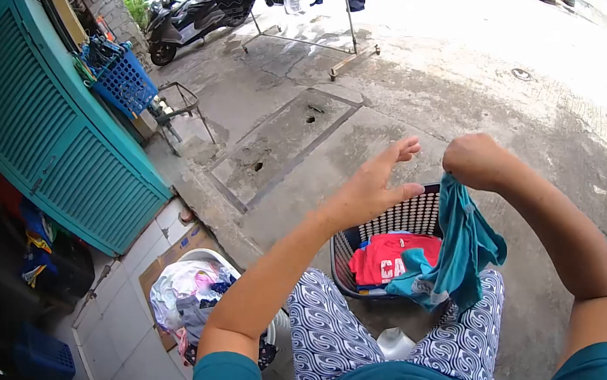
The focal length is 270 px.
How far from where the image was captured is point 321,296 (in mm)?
553

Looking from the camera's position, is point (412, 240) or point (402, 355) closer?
point (402, 355)

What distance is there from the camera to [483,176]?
0.771 feet

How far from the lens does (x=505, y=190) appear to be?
0.218 m

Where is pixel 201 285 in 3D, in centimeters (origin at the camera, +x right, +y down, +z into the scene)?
(-32.8, 29.7, 76.5)

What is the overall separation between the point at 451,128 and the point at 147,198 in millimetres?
1869

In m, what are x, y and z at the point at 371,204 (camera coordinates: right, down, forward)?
(0.075, 0.016, 0.291)

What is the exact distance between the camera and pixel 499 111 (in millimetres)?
1364

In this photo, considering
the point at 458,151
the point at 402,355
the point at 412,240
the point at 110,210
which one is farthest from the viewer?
the point at 110,210

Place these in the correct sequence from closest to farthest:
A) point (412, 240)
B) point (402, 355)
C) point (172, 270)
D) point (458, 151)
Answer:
point (458, 151) < point (402, 355) < point (172, 270) < point (412, 240)

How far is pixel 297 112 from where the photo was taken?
1.766 m

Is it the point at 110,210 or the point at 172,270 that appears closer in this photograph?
the point at 172,270

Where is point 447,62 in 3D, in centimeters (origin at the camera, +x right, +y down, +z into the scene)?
(115.0, -104.9, 176.7)

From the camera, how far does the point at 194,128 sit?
1.938m

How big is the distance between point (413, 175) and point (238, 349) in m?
1.218

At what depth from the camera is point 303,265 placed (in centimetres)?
30.5

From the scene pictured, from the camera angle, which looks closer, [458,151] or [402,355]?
[458,151]

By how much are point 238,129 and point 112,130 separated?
928 mm

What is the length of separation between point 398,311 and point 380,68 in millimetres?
1748

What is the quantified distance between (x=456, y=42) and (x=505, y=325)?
2.347 m

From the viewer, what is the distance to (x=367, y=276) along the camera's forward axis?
0.868 m

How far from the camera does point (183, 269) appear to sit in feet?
2.569

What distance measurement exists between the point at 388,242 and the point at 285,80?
1711 millimetres
